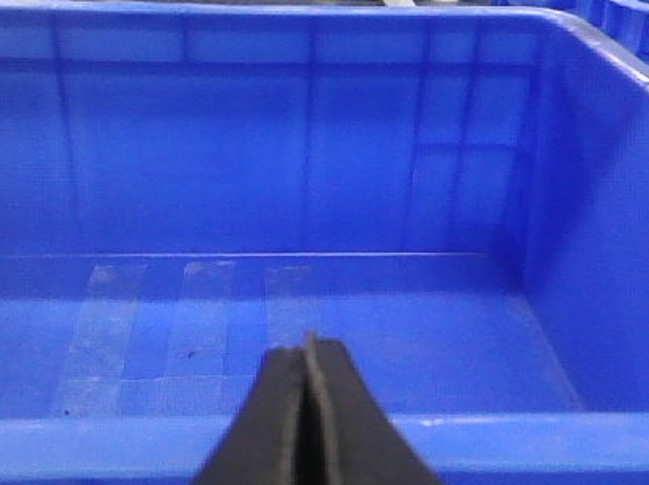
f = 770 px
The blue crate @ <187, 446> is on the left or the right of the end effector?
left
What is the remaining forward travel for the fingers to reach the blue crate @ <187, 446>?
18mm
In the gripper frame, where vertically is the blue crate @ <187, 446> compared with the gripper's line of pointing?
22mm down
